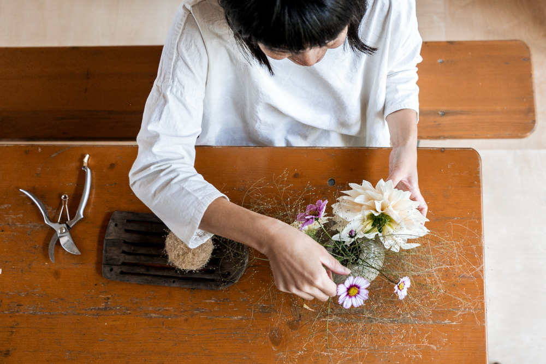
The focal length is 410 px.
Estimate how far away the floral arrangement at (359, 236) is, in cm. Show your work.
Opposite edges: (333, 276), (427, 220)
Actual span across the view ≈ 19.0 cm
Span in pixels = √((427 − 333)² + (276 − 220)²) = 109 px
Distance from the camera = focal length × actual span ÷ span in pixels = 410 × 19.0 ÷ 109 = 71.5 cm
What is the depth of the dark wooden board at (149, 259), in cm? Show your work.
Opposite edges: (103, 243), (248, 261)
Actual span across the view ≈ 33.2 cm
Span in pixels = √((248 − 103)² + (261 − 243)²) = 146 px
Distance from the camera = focal length × actual span ÷ span in pixels = 410 × 33.2 ÷ 146 = 93.2 cm
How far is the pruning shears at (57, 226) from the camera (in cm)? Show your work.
Opposite edges: (21, 188), (53, 262)
Actual span across the view ≈ 19.1 cm
Span in pixels = √((53 − 21)² + (262 − 188)²) = 81 px
Distance from the camera = focal length × actual span ÷ span in pixels = 410 × 19.1 ÷ 81 = 96.7 cm
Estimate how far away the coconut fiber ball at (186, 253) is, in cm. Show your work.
Opposite edges: (164, 248), (213, 248)
Actual span across the view ≈ 10.7 cm
Span in pixels = 213 − 164 = 49 px
Distance from the camera = focal length × actual span ÷ span in pixels = 410 × 10.7 ÷ 49 = 89.5 cm
